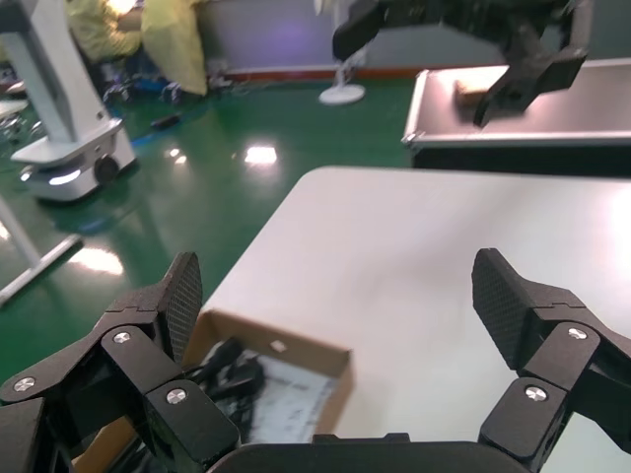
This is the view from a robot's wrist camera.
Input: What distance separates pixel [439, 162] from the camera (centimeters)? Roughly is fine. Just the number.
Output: 152
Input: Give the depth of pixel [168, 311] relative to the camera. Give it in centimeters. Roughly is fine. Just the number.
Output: 12
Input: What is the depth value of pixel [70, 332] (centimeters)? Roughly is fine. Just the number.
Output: 174
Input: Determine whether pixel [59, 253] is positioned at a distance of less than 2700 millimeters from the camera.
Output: Yep
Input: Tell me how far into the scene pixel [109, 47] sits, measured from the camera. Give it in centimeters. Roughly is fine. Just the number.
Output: 375
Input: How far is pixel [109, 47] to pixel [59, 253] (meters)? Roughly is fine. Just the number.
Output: 2.44
